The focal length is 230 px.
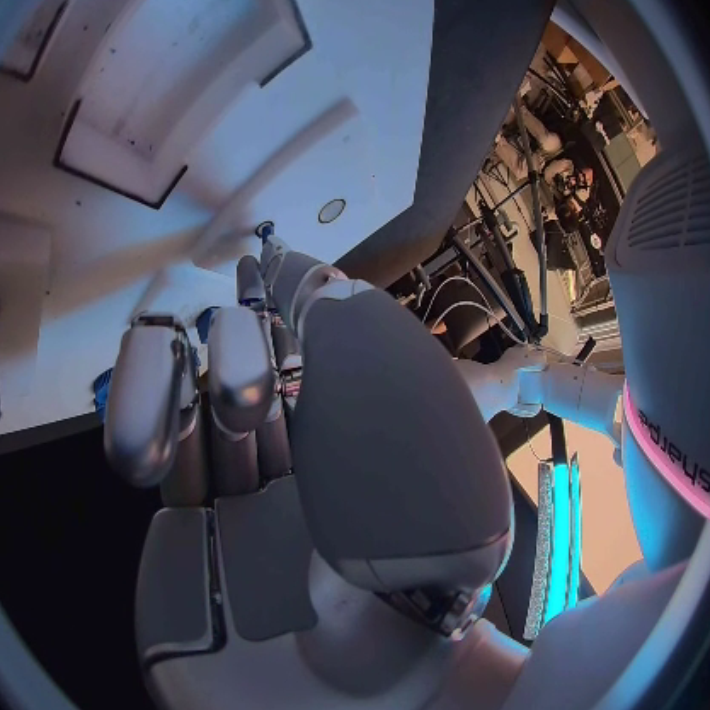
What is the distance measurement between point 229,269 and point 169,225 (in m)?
0.059

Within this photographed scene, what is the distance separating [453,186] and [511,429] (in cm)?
304.2

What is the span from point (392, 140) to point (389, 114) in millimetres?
24

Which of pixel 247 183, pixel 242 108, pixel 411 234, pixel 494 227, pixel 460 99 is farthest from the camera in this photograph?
pixel 494 227

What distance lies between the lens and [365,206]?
0.608ft

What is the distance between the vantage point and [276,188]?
0.346ft

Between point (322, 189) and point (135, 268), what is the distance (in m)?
0.120

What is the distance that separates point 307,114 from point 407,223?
0.244 metres

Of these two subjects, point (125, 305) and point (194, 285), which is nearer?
point (125, 305)

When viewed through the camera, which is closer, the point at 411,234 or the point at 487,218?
the point at 411,234

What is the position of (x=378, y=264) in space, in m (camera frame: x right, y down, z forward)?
(0.043, -0.126, 0.388)

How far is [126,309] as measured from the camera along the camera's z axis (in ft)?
0.321

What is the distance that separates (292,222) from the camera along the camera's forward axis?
0.461 feet

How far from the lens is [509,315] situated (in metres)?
0.580

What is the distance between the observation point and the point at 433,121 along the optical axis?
13.2cm

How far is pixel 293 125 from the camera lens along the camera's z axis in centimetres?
8.0

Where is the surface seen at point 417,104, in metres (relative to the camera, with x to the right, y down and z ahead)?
(0.044, -0.126, 0.109)

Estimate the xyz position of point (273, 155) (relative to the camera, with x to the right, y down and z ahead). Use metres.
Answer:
(-0.038, -0.076, 0.088)

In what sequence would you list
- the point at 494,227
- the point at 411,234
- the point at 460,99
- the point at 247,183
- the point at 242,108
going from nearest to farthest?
the point at 242,108
the point at 247,183
the point at 460,99
the point at 411,234
the point at 494,227

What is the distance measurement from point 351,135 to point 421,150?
0.286ft

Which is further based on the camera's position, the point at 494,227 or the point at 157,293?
the point at 494,227

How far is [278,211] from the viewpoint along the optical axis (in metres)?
0.123

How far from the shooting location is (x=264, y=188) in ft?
0.329
